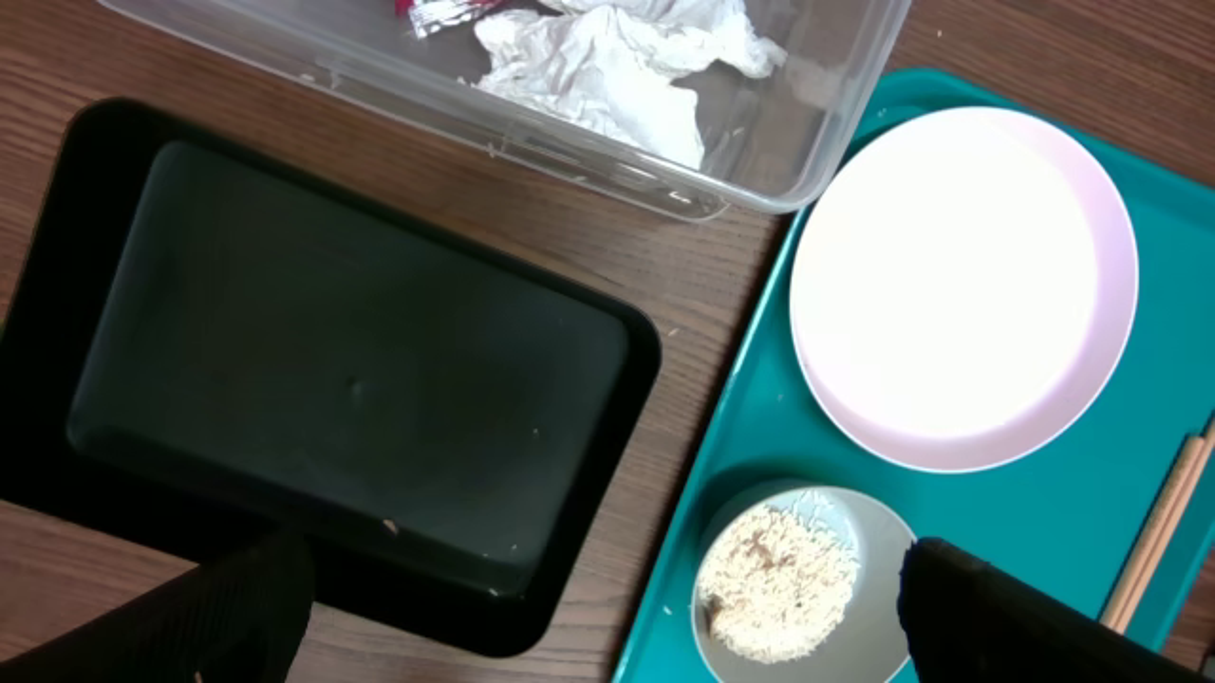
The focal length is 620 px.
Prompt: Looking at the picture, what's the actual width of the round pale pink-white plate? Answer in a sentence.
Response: I'd say 0.186 metres.

